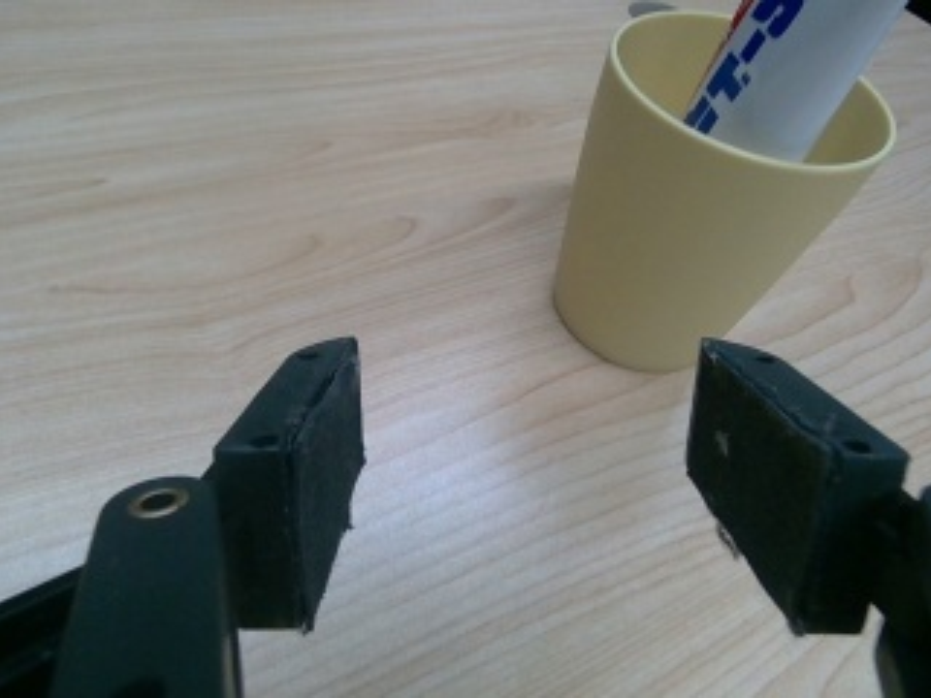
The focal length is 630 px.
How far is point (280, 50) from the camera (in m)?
0.344
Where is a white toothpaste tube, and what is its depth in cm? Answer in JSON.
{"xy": [801, 45], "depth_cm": 14.7}
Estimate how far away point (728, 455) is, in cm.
9.1
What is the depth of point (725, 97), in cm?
17.2
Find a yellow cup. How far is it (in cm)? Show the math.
Position in the image: (699, 213)
Opposite edges: (582, 149), (801, 250)
Span in pixels = √((801 − 582)² + (250 − 149)²) = 241 px
Real span ≈ 7.3 cm
Depth = focal length × real span ÷ span in pixels = 630 × 7.3 ÷ 241 = 19.1 cm
